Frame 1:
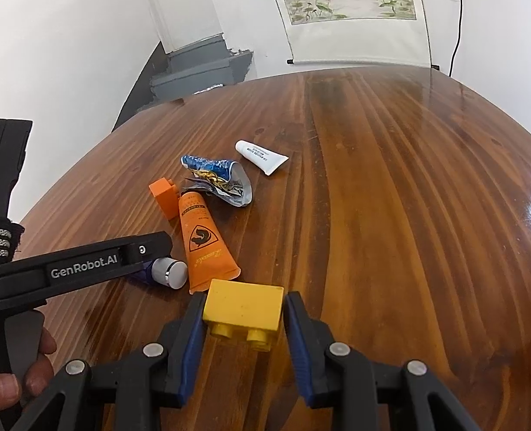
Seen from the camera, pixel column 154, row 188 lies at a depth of 24.8 cm.
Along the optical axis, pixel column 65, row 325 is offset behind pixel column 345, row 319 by 3.1 cm.
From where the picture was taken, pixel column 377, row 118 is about 33.8 cm away.
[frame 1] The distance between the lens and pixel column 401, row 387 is 6.1 cm.
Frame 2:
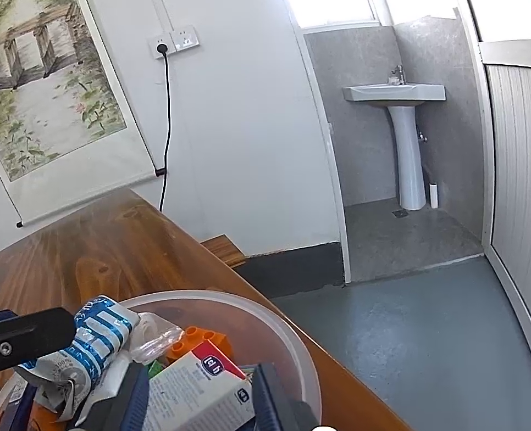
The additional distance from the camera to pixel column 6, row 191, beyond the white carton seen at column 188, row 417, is 112.6 cm.
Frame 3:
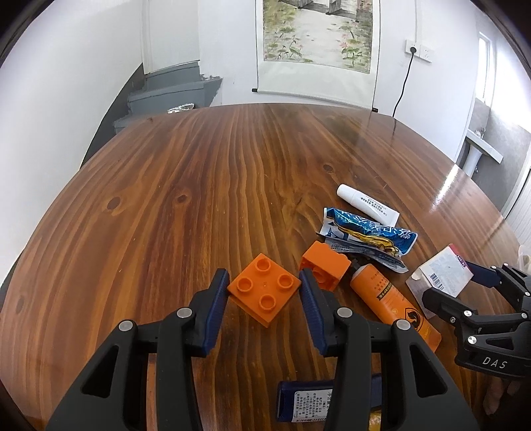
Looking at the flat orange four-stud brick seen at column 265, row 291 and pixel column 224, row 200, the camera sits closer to the flat orange four-stud brick seen at column 265, row 291.
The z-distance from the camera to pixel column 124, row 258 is 17.0 cm.
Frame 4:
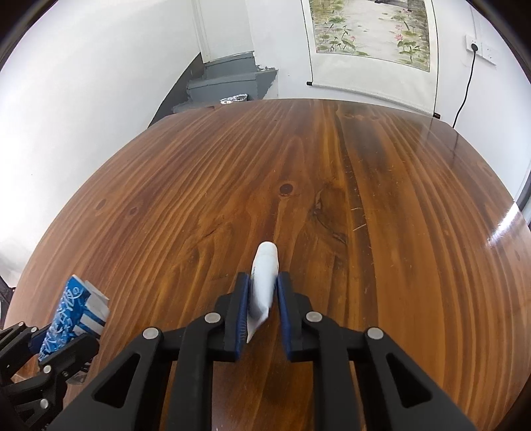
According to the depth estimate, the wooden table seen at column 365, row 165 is 23.4 cm from the camera.
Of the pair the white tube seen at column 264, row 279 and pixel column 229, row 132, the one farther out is pixel column 229, row 132.
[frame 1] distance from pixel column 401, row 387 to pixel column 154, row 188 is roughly 25.3 cm
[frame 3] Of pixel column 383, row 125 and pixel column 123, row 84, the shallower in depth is pixel column 383, row 125.
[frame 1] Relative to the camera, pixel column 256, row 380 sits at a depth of 12.4 cm.
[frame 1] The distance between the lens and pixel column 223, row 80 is 142.8 cm.
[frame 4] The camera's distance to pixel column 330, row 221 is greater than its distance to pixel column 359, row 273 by 3.9 cm.
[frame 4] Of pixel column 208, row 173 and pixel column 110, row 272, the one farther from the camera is pixel column 208, row 173.
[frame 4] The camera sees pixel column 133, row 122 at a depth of 128.3 cm.
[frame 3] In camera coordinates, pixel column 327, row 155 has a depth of 31.0 cm.
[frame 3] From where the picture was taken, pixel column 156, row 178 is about 26.8 cm away.
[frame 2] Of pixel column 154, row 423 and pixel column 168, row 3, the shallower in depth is pixel column 154, row 423.
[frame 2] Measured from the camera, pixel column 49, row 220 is 131.6 cm away.
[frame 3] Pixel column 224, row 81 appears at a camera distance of 118.7 cm.
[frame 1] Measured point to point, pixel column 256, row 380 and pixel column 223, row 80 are 159.9 cm apart.
